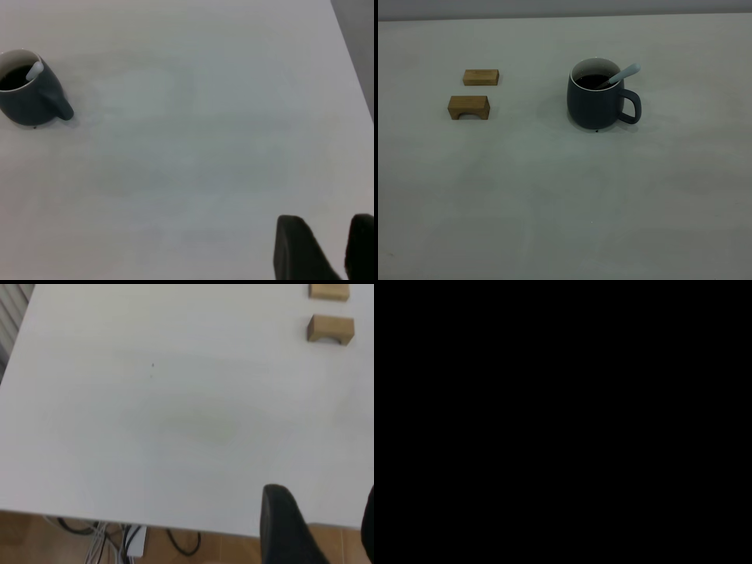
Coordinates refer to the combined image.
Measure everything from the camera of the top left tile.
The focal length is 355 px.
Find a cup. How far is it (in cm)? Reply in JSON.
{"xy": [28, 99], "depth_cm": 50.0}
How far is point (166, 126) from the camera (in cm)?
54.9
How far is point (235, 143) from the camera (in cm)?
53.4
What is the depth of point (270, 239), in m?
0.465
